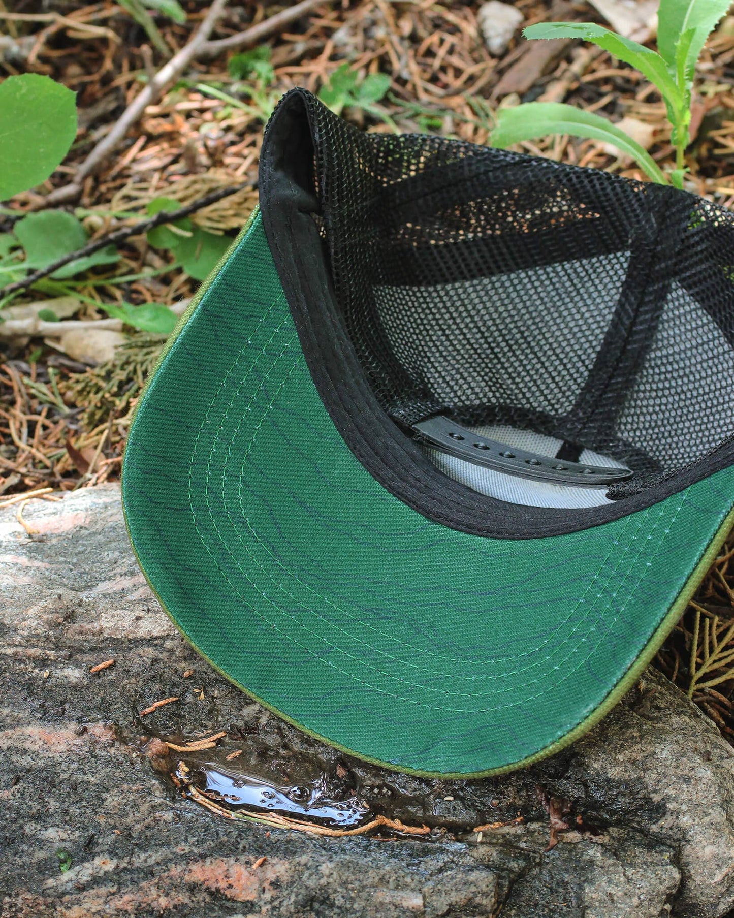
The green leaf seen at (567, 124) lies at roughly 0.57m from the camera.
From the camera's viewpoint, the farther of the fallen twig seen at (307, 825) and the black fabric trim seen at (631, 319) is the black fabric trim.
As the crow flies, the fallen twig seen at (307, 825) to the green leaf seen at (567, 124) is 0.33m.
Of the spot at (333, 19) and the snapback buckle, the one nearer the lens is the snapback buckle.
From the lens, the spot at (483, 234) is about 0.51m away.
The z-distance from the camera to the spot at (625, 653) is 0.39m.
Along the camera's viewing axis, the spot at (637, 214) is 0.49m out.
